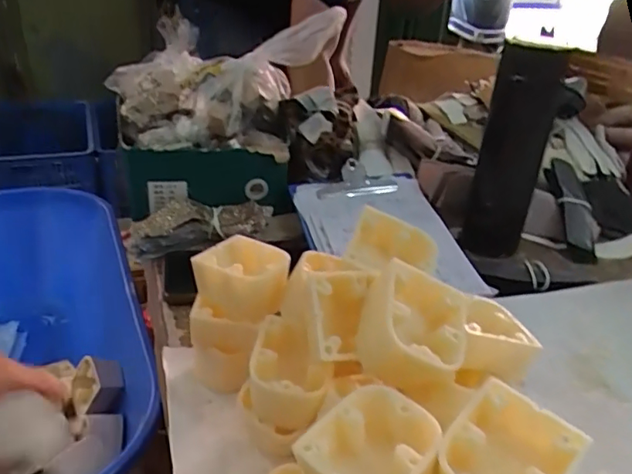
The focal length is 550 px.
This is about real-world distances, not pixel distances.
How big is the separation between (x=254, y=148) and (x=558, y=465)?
0.443 m

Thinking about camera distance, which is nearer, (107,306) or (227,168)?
(227,168)

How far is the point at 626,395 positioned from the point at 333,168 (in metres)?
0.378

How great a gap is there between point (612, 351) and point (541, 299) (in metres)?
0.073

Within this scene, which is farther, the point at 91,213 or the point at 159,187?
the point at 91,213

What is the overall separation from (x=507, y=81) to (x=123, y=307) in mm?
620

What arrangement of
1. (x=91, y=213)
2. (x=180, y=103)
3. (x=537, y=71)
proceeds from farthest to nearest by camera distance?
(x=91, y=213), (x=180, y=103), (x=537, y=71)

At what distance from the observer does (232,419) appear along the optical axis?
371 mm

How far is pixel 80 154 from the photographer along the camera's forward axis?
1.770m

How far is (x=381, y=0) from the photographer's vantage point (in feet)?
8.719

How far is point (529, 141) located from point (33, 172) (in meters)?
1.660

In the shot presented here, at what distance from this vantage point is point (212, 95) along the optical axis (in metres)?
0.642

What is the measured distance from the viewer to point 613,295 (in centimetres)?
53.2

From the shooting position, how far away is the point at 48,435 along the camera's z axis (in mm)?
352

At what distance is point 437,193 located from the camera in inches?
24.77

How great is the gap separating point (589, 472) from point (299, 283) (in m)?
0.229

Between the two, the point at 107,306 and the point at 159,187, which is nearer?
the point at 159,187

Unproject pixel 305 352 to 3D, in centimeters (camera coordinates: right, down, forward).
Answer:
(-0.7, 7.3, 34.3)

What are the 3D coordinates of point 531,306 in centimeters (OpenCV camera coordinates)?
(19.7, 6.4, 50.0)

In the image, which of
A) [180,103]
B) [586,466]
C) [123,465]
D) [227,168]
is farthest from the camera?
[180,103]

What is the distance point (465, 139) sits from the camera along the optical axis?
73.8cm

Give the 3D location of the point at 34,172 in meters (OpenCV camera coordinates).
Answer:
(-0.912, -0.209, 1.771)

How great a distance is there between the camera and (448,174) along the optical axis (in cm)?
61.9
